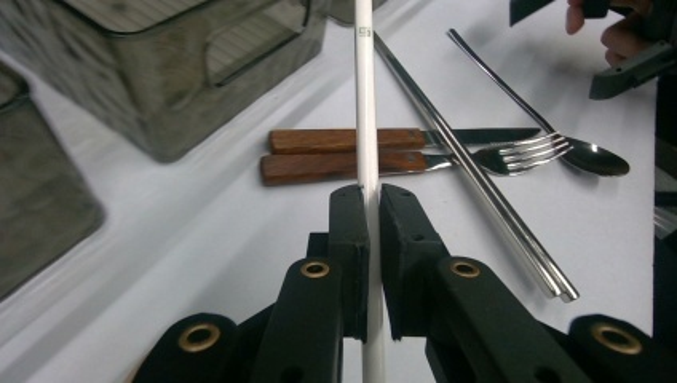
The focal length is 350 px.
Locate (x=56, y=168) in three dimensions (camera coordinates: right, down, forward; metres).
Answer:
(-0.103, -0.009, 0.125)

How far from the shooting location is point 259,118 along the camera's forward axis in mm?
214

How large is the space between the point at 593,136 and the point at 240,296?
0.948 feet

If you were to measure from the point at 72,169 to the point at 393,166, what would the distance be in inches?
6.00

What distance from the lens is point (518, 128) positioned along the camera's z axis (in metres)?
0.255

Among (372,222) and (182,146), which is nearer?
(372,222)

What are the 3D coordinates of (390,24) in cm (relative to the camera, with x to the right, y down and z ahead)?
(4.5, -14.7, 30.3)

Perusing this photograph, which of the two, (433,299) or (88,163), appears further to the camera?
(88,163)

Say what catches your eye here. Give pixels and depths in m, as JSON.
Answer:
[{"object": "white chopstick", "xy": [364, 96], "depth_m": 0.101}, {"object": "wooden-handled knife", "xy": [344, 141], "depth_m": 0.202}]

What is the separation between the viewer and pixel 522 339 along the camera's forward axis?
5.1 centimetres

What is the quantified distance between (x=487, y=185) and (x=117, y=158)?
0.694 ft

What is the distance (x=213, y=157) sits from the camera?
0.192m

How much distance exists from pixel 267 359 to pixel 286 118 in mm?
184

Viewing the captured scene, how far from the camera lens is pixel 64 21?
0.131 meters

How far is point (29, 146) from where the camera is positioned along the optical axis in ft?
0.364

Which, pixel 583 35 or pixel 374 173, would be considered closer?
pixel 374 173

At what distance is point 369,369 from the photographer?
3.27 inches

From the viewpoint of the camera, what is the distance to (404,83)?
25.4cm
